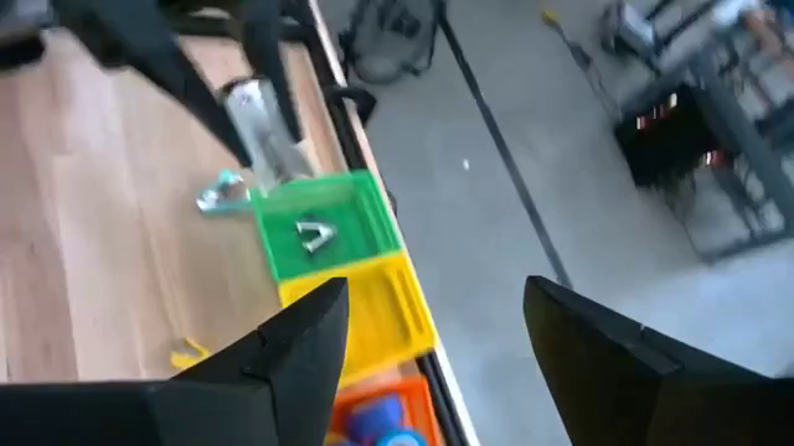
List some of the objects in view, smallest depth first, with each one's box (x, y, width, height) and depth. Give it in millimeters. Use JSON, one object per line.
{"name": "blue round object", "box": [346, 395, 58, 47], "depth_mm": 385}
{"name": "orange plastic bin", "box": [331, 377, 111, 69], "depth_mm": 424}
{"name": "small metal part", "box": [196, 170, 53, 44], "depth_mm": 471}
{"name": "small metal part", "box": [297, 221, 40, 33], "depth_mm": 490}
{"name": "yellow plastic bin", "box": [279, 251, 156, 136], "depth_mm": 493}
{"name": "green plastic bin", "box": [252, 171, 149, 111], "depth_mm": 538}
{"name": "black backpack", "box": [339, 0, 106, 84], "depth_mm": 1726}

